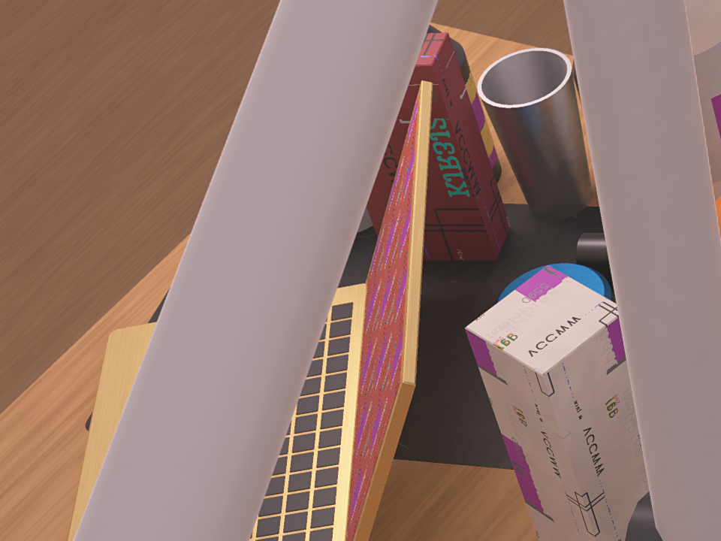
How far from the camera would you say the point at (481, 130) is in m?
1.87

So which is further, the cup at (540, 129) or the point at (532, 42)?
point at (532, 42)

Can you tell if the point at (586, 104) is closer to the camera than the point at (719, 45)?
yes

